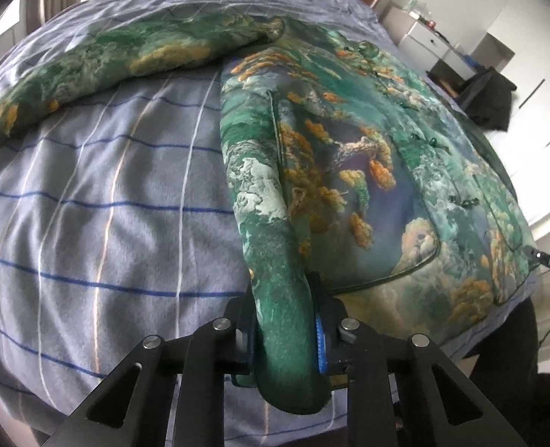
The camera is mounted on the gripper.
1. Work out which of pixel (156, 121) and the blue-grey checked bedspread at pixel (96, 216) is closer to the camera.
The blue-grey checked bedspread at pixel (96, 216)
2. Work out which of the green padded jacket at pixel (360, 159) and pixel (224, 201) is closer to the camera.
Pixel (224, 201)
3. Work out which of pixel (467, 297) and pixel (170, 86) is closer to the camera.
Pixel (467, 297)
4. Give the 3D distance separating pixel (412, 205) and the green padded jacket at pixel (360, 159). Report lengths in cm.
5.7 centimeters
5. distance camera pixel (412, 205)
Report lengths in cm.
16.6 centimeters
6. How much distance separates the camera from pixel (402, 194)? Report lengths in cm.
16.9 centimeters
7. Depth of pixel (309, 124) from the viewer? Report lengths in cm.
17.5 centimeters
